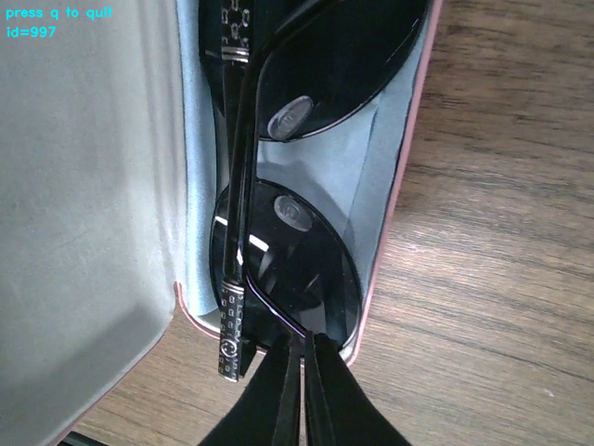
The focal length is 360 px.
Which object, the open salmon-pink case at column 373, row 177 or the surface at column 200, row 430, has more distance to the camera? surface at column 200, row 430
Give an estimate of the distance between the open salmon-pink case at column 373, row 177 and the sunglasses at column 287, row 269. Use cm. 4.0
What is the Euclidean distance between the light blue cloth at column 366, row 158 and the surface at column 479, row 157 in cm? 3.0
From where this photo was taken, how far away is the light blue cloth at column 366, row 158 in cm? 10.1
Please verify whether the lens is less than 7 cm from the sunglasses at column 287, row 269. No
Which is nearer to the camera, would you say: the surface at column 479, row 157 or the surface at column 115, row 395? surface at column 479, row 157
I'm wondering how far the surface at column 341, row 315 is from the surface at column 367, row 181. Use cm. 4.4
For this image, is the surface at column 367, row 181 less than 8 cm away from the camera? No
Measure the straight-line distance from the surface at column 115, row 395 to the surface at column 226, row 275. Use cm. 17.2
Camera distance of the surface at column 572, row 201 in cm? 9.7
